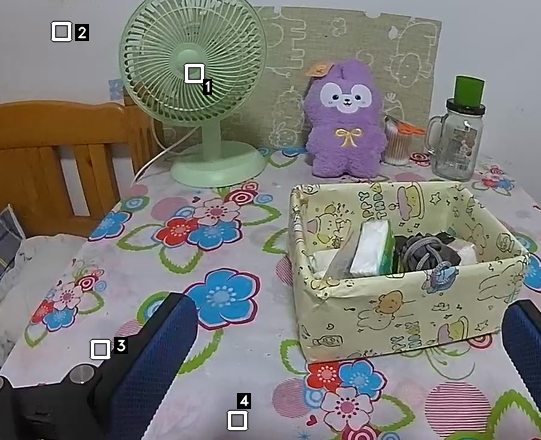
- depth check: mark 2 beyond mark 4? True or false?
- True.
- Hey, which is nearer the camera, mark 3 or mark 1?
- Mark 3.
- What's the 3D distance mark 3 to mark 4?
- About 15.5 cm.
